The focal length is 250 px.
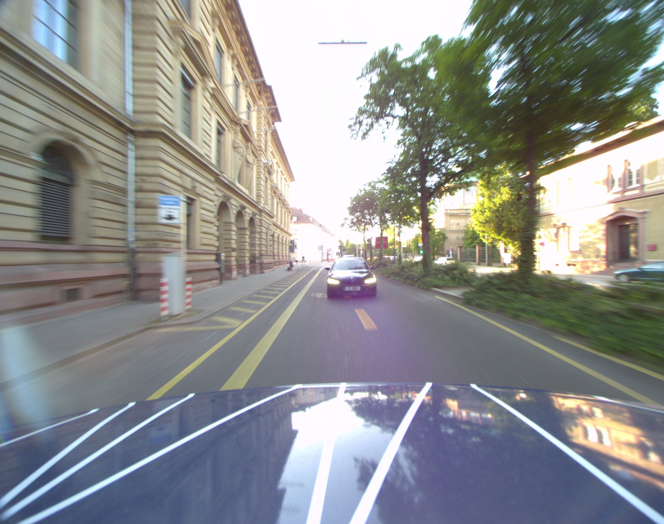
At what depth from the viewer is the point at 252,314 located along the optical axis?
7.80 m

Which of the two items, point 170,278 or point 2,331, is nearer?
point 2,331

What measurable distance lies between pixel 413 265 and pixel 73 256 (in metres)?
14.6

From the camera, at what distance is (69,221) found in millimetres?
7164

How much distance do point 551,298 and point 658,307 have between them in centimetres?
157

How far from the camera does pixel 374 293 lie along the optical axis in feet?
33.8

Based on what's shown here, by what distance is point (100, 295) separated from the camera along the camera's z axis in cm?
737

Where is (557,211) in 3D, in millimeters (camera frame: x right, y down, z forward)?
(21798, -4888, 23184)

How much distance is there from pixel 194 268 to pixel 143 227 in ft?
8.39

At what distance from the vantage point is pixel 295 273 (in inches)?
1010

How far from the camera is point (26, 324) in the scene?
5.63 metres

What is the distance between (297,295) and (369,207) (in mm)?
13588

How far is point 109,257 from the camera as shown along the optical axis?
7894 millimetres

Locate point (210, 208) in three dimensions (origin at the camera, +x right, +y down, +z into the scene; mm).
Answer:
(-5797, -2586, 12417)

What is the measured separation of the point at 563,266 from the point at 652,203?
797 cm

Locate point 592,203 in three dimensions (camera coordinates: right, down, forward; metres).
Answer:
(21.93, -4.90, 20.05)

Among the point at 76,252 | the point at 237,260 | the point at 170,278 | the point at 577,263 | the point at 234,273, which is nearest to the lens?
the point at 76,252

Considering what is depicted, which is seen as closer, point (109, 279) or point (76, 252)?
point (76, 252)

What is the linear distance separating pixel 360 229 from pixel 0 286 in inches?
1144

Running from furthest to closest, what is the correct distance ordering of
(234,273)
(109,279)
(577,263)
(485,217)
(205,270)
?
(485,217) > (577,263) > (234,273) > (205,270) > (109,279)

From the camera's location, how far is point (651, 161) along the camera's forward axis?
634 inches

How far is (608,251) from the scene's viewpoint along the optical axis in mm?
19127
